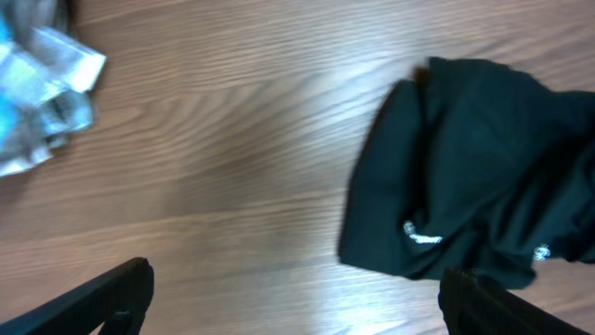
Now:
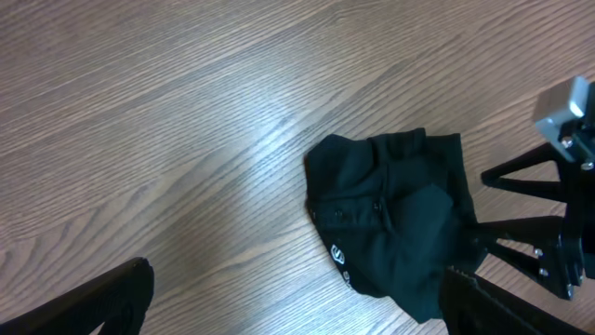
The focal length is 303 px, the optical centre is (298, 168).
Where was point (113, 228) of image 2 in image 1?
[274, 109]
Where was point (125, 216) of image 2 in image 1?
[290, 100]
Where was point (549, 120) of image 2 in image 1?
out of view
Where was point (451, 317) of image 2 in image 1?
on the gripper
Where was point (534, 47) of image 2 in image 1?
out of view
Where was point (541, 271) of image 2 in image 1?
moved
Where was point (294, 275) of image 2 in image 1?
hidden
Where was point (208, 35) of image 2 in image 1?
out of view
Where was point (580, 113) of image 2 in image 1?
out of view
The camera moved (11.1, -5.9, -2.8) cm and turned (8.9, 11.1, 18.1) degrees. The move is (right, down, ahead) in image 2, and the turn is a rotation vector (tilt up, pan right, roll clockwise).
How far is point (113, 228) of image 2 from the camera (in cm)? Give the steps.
Same point in image 1: (274, 109)
Lens distortion: small
Corrected for the turn = (274, 109) rotated by (-8.9, -11.1, -18.1) degrees = (205, 175)
Shift in x = 205 - 113 = 92 px
Pixels from centre = 205 - 298 = -93 px
Depth = (focal length * move right - pixels from centre * move ahead) / shift = (303 * 11.1 - (-93) * (-2.8)) / 92 = (3363.3 - 260.4) / 92 = 3102.9 / 92 = 33.7 cm
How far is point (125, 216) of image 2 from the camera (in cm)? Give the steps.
Same point in image 1: (290, 100)
Lens distortion: small
Corrected for the turn = (290, 100) rotated by (-8.9, -11.1, -18.1) degrees = (218, 161)
Shift in x = 218 - 125 = 93 px
Pixels from centre = 218 - 298 = -80 px
Depth = (focal length * move right - pixels from centre * move ahead) / shift = (303 * 11.1 - (-80) * (-2.8)) / 93 = (3363.3 - 224) / 93 = 3139.3 / 93 = 33.8 cm
